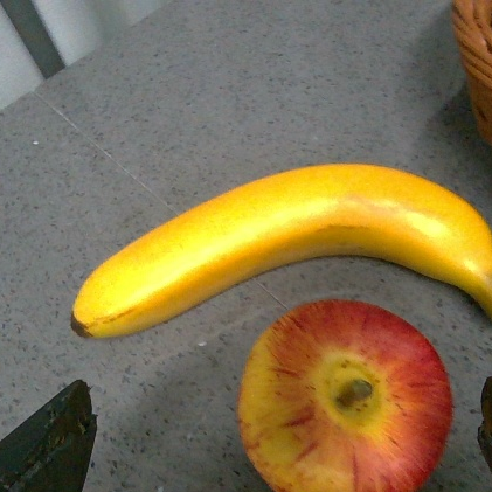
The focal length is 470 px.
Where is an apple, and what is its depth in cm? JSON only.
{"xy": [345, 400], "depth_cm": 13.5}
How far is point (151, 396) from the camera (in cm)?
20.5
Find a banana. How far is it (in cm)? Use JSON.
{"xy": [334, 209], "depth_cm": 19.6}
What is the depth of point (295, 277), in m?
0.224
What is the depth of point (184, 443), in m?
0.193
